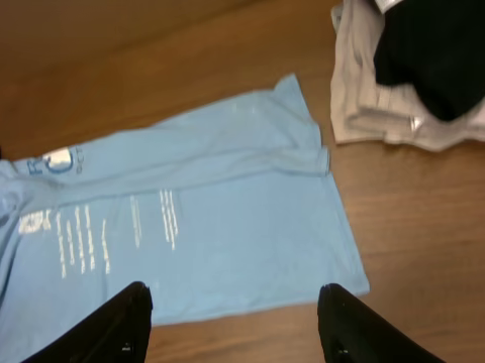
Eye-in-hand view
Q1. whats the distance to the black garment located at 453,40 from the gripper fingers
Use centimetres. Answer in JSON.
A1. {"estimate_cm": 36.1}

